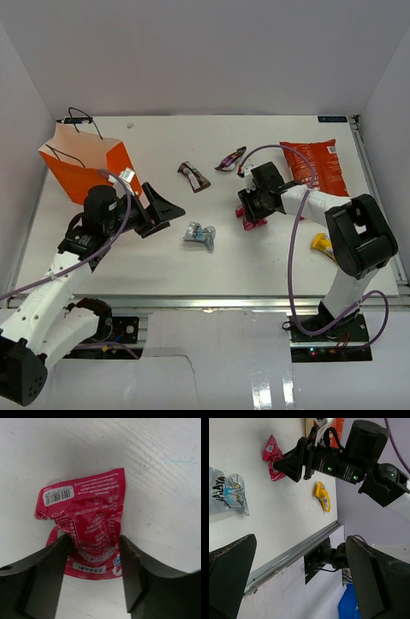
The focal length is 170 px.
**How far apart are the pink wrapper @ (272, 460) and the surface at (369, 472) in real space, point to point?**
0.226 meters

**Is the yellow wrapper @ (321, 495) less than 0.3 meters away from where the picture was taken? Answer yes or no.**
no

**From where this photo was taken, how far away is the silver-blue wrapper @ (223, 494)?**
0.291 meters

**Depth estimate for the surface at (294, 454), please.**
0.348 meters

